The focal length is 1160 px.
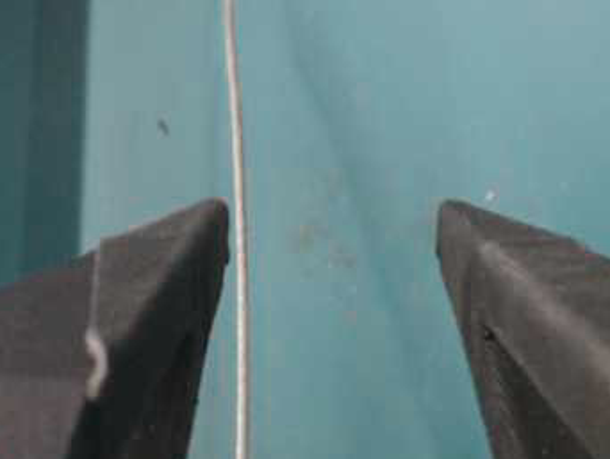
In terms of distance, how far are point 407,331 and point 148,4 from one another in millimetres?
106

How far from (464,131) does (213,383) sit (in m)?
0.08

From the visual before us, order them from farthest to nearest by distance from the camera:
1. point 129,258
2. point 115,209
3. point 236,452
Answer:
point 115,209 → point 236,452 → point 129,258

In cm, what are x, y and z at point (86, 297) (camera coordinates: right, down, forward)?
(-1.9, 0.6, 10.1)

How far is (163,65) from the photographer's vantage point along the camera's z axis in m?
0.28

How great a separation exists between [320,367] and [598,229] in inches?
2.74

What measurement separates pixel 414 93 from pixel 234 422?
8.8cm

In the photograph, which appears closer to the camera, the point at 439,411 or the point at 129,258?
the point at 129,258

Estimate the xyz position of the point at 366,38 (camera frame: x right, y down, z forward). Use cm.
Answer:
(1.5, -4.7, 28.3)

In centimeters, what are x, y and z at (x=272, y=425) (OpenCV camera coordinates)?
(-0.7, 4.2, 25.2)

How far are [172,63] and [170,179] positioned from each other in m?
0.03

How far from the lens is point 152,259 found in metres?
0.11

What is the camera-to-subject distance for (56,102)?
0.926ft

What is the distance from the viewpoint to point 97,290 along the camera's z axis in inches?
4.07

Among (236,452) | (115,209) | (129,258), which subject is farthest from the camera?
(115,209)

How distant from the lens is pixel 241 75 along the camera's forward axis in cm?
28.2

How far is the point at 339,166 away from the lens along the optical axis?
0.27 m

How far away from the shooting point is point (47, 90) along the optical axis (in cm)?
28.4

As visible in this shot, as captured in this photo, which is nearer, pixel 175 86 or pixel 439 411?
pixel 439 411

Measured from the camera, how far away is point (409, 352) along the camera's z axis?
255mm

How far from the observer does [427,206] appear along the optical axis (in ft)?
0.87

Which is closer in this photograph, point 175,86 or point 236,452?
point 236,452

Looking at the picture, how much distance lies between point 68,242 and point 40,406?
0.19m
